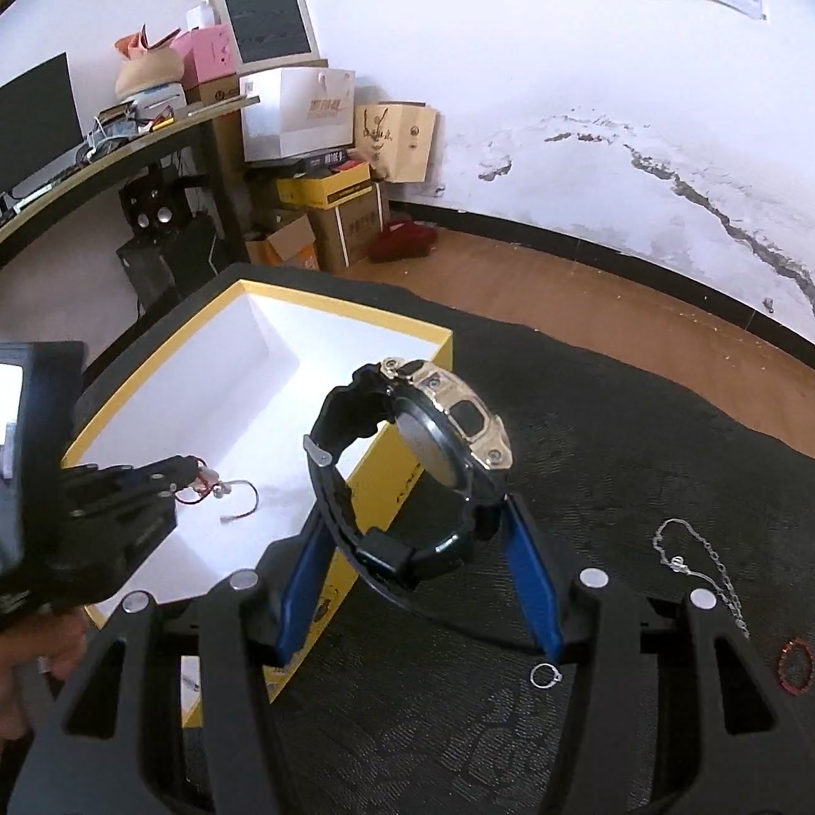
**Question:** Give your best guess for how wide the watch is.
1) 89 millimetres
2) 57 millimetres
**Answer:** 2

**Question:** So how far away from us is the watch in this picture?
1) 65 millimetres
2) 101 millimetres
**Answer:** 2

